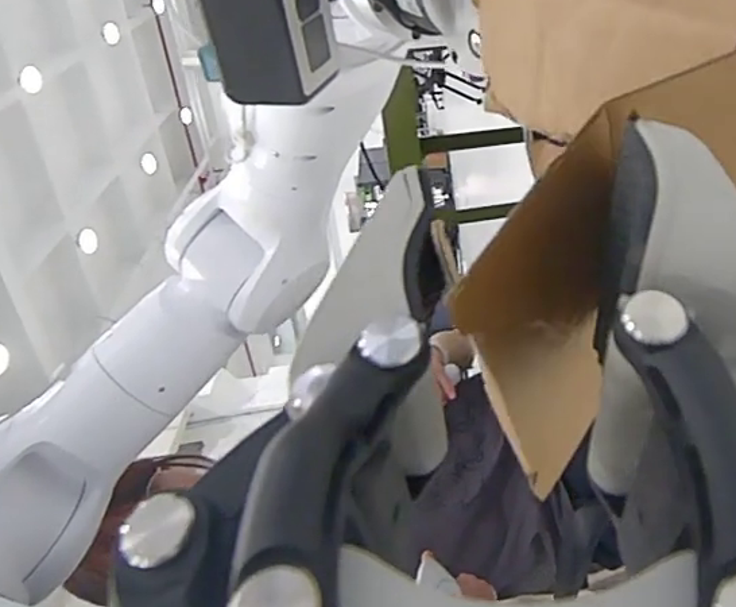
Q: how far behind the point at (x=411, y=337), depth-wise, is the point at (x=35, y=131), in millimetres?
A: About 5817 millimeters.
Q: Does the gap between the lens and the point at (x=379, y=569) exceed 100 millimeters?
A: No.
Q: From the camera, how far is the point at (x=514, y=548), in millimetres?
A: About 880 millimeters.
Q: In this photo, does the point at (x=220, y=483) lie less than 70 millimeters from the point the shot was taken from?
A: No.
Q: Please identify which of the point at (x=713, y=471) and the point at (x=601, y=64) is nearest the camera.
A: The point at (x=713, y=471).
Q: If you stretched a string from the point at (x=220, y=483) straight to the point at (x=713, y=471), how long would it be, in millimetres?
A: About 59 millimeters.
